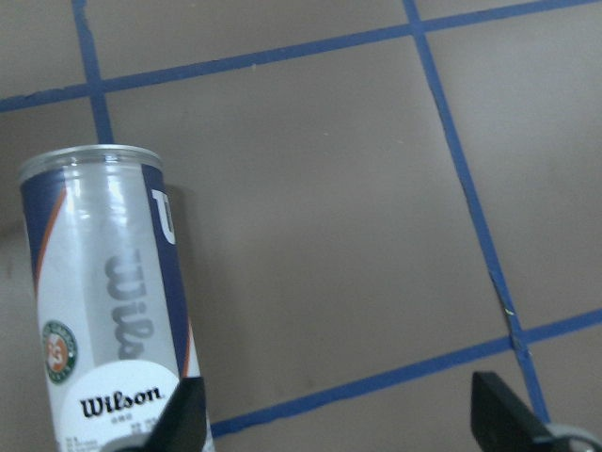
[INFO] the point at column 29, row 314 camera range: 27 cm
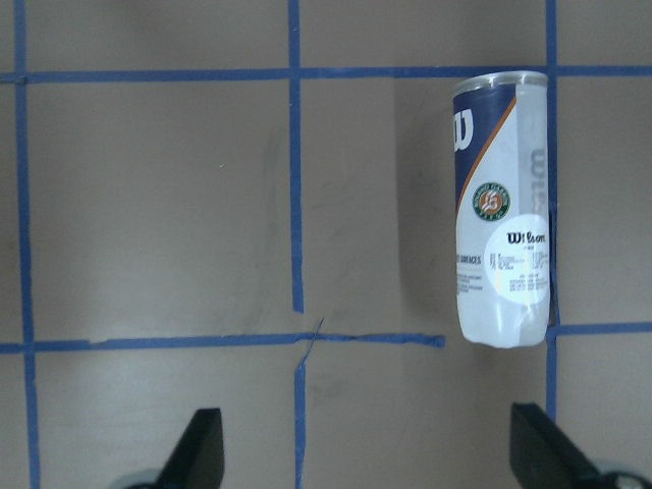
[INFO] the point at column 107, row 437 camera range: 44 cm
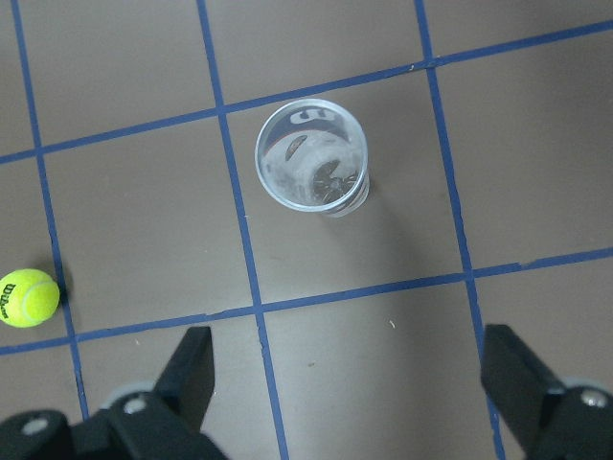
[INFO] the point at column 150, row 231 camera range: 54 cm
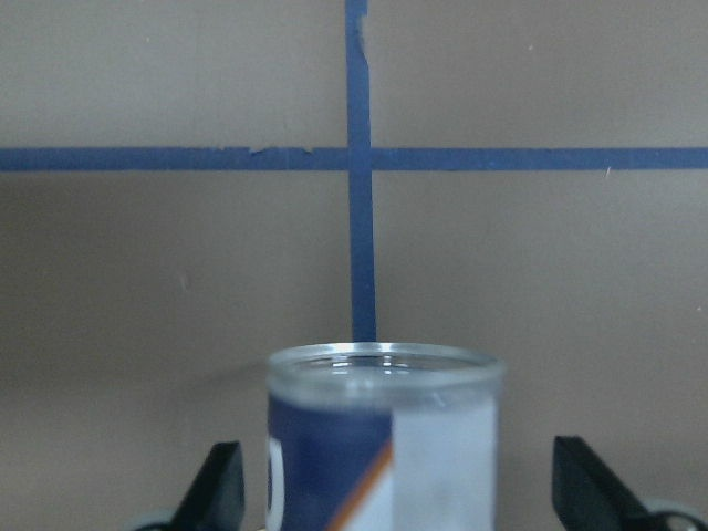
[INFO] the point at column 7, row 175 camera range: 21 cm
